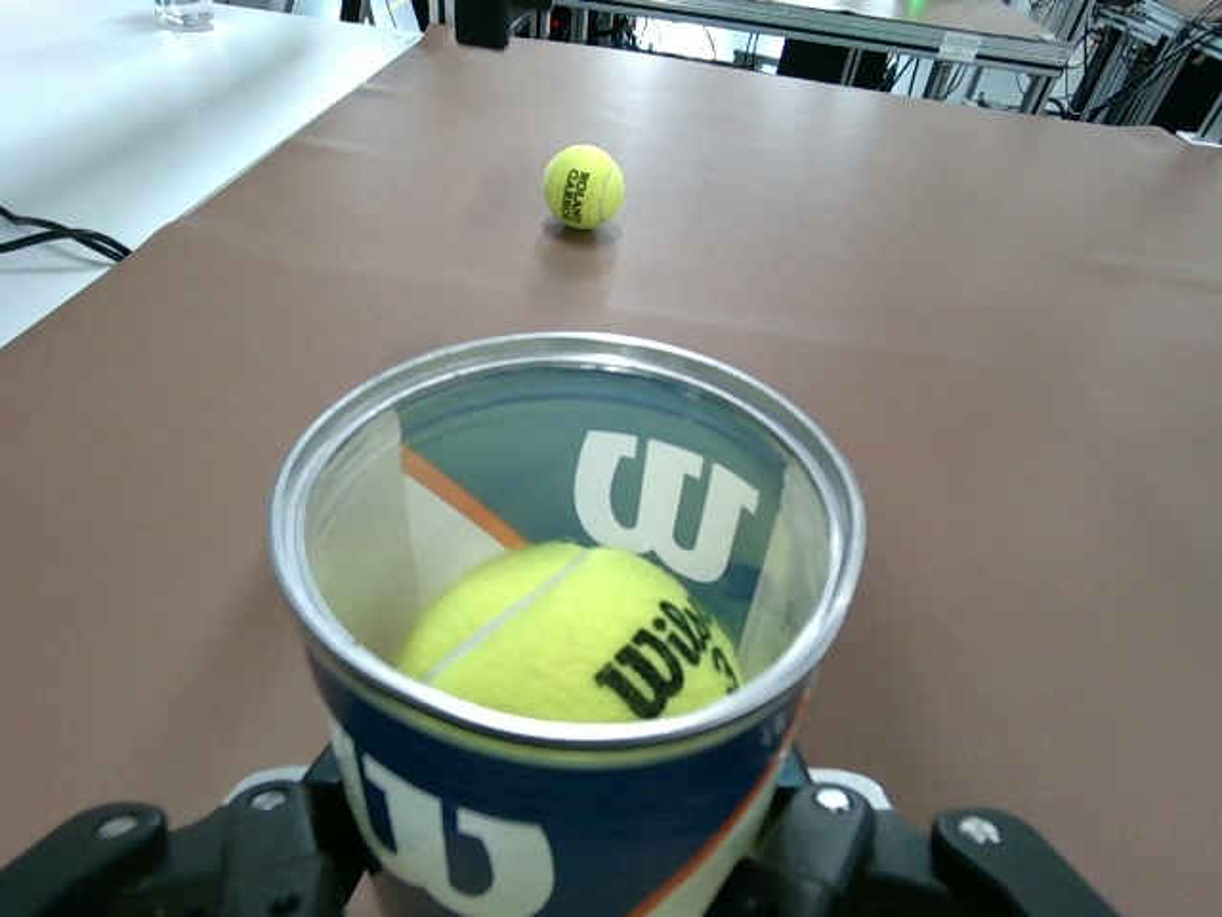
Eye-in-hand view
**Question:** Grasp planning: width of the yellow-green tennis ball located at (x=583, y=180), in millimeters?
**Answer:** About 66 millimeters.

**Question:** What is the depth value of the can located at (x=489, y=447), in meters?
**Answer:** About 0.142 meters.

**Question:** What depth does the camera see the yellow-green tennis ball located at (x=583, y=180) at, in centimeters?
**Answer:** About 60.9 centimeters.

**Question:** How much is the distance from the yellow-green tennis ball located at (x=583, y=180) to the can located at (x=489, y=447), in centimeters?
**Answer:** About 52.2 centimeters.

